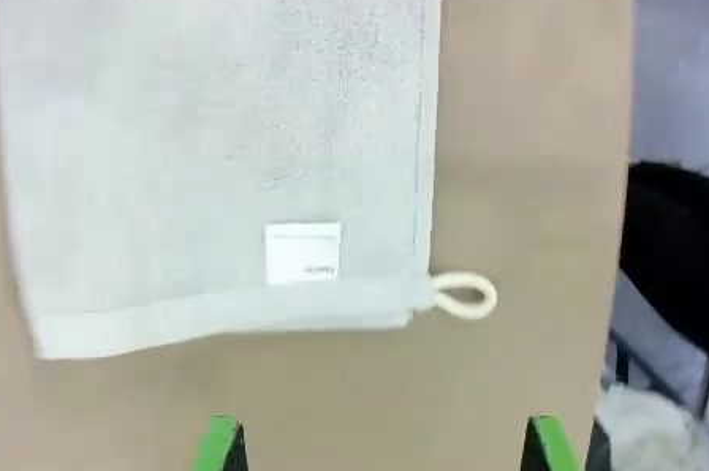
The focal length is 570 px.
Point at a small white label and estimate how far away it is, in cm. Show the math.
Location: (301, 250)
Edges: (266, 253), (339, 253)
Span in the image = 339 - 266 = 73 px
True span ≈ 3.2 cm
Depth = focal length · true span / span in the image = 570 · 3.2 / 73 = 25.0 cm
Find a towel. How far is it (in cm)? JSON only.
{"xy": [216, 67], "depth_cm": 21.0}
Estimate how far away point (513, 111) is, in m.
0.247
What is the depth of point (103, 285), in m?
0.229
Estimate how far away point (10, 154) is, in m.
0.199
